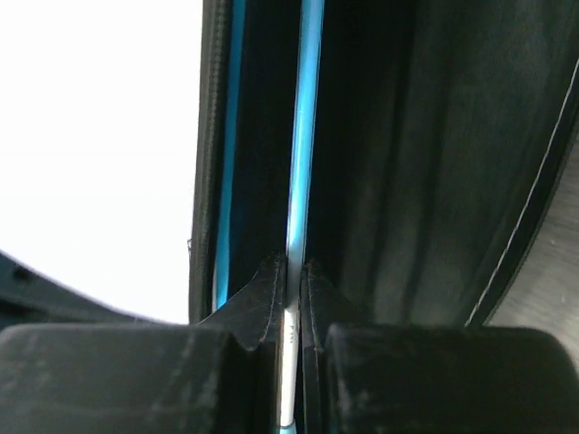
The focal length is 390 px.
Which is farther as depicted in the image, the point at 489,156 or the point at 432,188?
the point at 432,188

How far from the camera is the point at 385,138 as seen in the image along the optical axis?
0.198m

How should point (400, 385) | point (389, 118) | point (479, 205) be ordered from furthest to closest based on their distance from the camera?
1. point (389, 118)
2. point (479, 205)
3. point (400, 385)

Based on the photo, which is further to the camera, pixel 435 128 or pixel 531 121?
pixel 435 128

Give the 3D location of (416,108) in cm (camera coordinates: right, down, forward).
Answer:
(6.1, -5.2, 18.4)

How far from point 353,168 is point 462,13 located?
0.085m

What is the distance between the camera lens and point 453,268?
0.609ft

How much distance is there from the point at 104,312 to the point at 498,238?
0.174 metres

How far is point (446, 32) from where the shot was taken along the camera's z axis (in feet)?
0.529

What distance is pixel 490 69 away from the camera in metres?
0.150

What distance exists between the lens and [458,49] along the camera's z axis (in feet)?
0.522

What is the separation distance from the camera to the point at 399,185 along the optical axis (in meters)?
0.197

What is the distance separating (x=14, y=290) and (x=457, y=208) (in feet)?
0.629

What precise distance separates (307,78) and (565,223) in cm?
11.4

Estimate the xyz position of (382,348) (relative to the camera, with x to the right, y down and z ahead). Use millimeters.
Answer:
(8, 11, 33)

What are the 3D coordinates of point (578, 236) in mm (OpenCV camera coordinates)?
(110, 7, 141)

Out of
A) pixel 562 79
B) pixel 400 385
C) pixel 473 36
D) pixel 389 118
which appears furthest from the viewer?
pixel 389 118

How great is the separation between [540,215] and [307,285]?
0.344 ft

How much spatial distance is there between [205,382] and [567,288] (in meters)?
0.162

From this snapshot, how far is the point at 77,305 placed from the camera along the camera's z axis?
161 millimetres

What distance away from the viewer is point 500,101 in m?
0.151

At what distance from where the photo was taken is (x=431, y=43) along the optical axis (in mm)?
168

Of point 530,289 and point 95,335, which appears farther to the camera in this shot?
point 530,289
